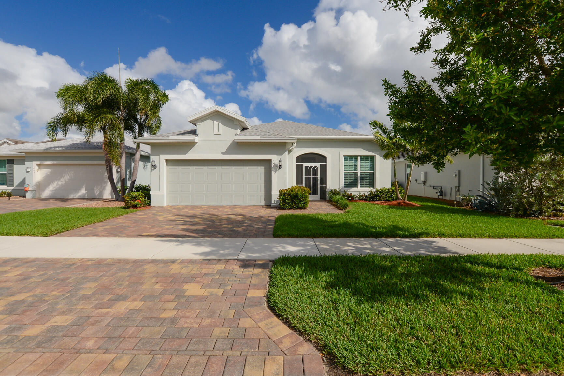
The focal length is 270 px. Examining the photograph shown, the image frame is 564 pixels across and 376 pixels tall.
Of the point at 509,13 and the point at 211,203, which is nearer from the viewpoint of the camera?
the point at 509,13

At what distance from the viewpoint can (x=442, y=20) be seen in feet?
14.8

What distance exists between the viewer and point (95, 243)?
259 inches

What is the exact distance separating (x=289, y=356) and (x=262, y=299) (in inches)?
46.5

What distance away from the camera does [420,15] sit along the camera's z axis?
496 cm

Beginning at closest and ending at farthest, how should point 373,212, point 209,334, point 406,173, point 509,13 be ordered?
point 209,334
point 509,13
point 373,212
point 406,173

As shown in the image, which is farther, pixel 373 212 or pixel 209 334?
pixel 373 212

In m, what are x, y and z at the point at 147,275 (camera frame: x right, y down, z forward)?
(-2.30, 1.49, 4.54)

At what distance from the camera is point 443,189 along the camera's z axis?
18094 millimetres

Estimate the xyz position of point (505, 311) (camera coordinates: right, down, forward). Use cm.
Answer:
(271, 150, 323)

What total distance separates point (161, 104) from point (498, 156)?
16.4m

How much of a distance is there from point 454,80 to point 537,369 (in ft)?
14.4

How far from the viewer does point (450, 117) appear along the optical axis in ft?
14.0

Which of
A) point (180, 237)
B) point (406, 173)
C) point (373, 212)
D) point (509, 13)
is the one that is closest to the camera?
point (509, 13)

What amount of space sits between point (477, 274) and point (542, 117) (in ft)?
8.52

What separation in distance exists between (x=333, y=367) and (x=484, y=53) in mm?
4960

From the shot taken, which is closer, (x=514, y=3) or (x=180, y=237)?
(x=514, y=3)

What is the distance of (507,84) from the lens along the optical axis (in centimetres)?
298

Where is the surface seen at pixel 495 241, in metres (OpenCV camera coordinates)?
(5.50, 1.38, 6.84)

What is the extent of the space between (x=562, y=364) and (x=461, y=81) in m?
3.25

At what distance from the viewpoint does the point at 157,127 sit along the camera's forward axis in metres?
16.3

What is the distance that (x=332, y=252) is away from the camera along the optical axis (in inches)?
229

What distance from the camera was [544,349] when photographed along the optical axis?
100 inches
